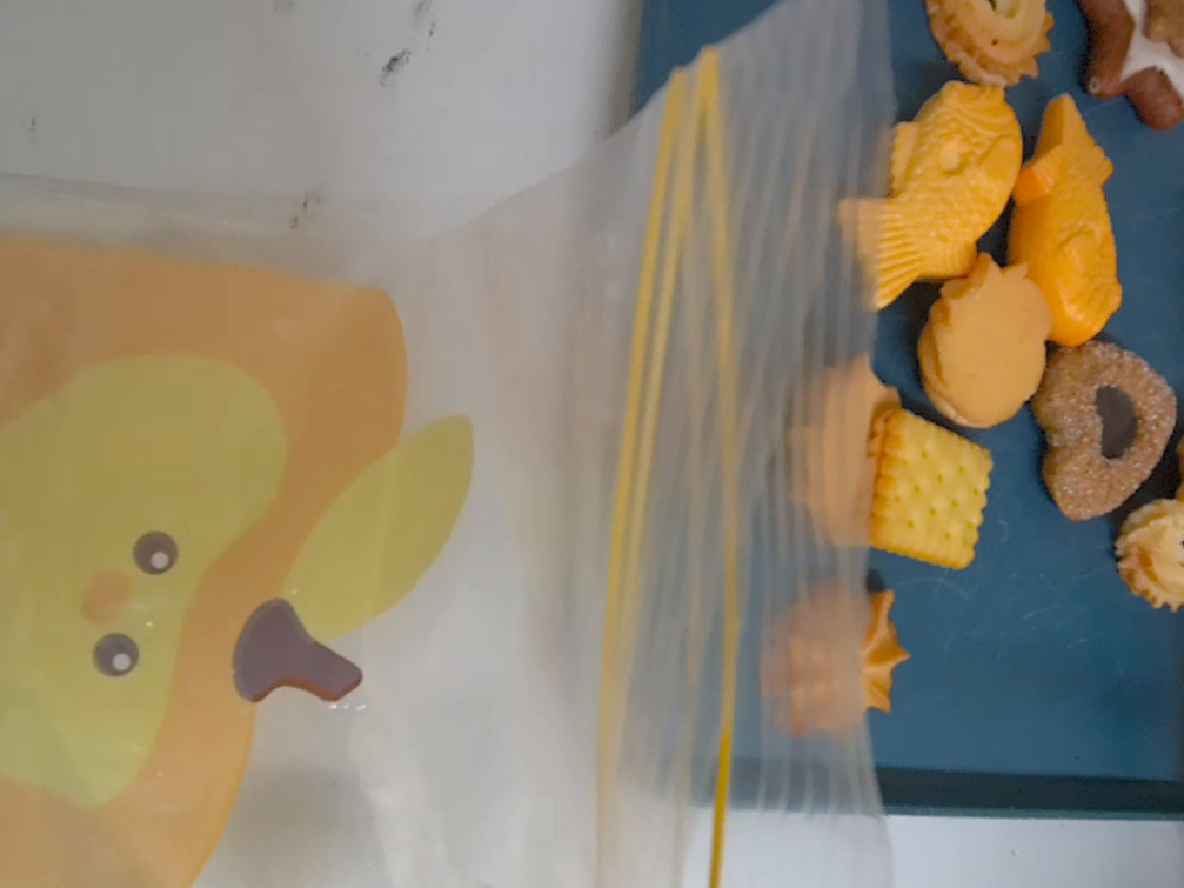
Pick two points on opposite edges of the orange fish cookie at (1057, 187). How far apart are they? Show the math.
Actual size ≈ 6.5 cm
Opposite edges: (1051, 101), (1070, 345)
Size in pixels = sqrt((1070 - 1051)^2 + (345 - 101)^2) = 245 px
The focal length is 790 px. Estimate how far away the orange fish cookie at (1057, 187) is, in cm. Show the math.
Distance = focal length * actual size / size in pixels = 790 * 6.5 / 245 = 21.0 cm
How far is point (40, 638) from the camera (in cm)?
16.0
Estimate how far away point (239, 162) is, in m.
0.171
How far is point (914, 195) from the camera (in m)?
0.205
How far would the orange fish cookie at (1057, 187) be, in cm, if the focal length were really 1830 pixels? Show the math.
Distance = focal length * actual size / size in pixels = 1830 * 6.5 / 245 = 48.6 cm
